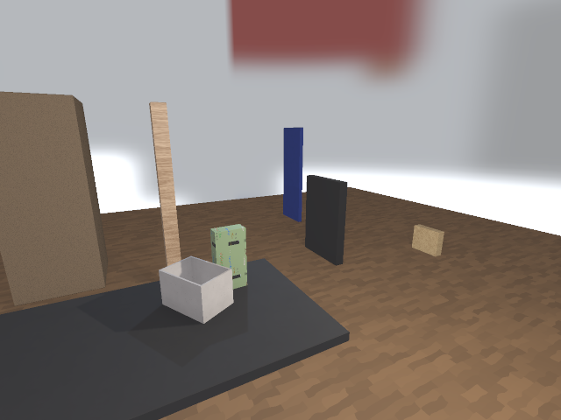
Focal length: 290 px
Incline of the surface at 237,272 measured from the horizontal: 90°
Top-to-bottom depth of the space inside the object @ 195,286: 11 cm
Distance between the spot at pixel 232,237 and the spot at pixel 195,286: 20 cm
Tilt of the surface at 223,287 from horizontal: 90°
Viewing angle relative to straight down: 75°
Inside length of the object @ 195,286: 16 cm
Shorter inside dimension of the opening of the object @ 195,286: 11 cm
